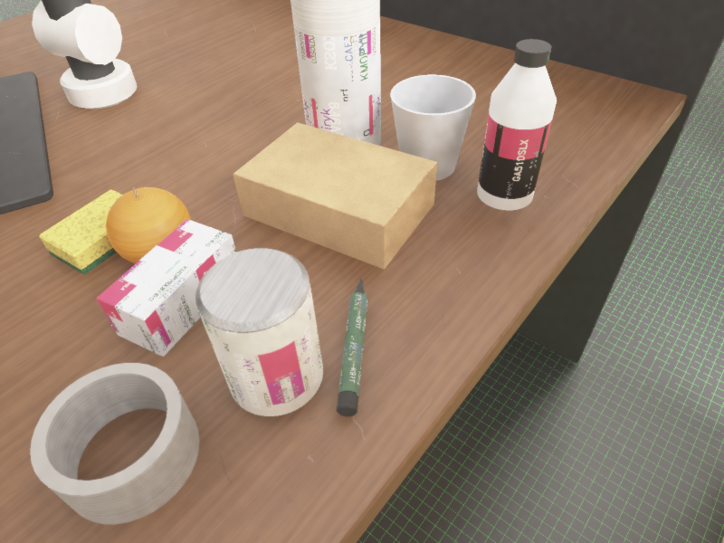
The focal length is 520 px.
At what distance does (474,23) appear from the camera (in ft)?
2.777

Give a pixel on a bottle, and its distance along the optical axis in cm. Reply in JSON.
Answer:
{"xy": [518, 129], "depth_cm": 48.7}

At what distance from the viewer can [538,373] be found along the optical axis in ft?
3.718

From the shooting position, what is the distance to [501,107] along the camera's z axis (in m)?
0.483

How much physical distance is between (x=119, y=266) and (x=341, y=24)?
31.6 centimetres

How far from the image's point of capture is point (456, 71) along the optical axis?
2.573ft

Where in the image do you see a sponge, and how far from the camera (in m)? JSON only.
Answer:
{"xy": [82, 235], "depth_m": 0.508}

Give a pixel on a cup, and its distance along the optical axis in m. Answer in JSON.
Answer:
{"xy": [433, 128], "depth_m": 0.535}

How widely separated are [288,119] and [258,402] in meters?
0.443

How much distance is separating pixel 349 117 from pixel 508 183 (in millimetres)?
181

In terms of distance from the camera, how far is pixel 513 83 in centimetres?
47.3

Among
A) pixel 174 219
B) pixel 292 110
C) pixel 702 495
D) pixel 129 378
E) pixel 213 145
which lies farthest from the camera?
pixel 702 495

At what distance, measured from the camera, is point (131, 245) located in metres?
0.469

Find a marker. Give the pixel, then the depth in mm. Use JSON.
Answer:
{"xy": [353, 353], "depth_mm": 413}

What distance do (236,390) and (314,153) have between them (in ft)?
0.887

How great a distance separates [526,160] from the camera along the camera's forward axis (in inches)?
20.07

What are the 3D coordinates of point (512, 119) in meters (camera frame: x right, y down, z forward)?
(0.139, -0.140, 0.482)

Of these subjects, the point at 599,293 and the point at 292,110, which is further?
the point at 599,293

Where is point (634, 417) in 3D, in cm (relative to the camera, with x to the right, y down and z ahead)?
(54.8, 29.4, 105.3)

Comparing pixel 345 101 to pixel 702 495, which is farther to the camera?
pixel 702 495

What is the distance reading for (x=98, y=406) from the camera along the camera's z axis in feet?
1.247
